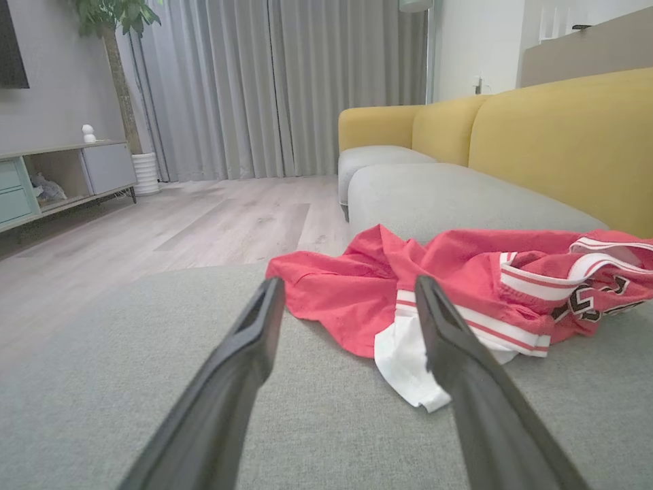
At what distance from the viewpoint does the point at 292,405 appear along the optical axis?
234mm

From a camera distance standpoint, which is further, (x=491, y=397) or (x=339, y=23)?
(x=339, y=23)

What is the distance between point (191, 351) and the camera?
11.94 inches

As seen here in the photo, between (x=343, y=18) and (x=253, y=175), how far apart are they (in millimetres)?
1816

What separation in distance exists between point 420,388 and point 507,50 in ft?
7.05

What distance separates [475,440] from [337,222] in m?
1.92

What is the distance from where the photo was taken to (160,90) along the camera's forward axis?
3540 mm

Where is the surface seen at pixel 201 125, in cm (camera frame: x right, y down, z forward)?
(-132.0, -126.8, 363.8)

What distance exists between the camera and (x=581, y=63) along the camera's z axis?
1.23m

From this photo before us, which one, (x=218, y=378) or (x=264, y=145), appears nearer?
(x=218, y=378)

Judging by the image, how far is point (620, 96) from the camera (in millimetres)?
716

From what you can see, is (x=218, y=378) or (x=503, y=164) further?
(x=503, y=164)

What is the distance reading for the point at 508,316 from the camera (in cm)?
24.5

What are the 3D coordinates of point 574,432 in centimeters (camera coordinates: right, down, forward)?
(15.9, 12.0, 19.2)

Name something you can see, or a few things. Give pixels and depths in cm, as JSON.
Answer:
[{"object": "garment", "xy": [477, 286], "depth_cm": 28.6}]

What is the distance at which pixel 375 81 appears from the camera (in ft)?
11.26

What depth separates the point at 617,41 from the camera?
1.05 metres

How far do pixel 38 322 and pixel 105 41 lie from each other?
2.67 m
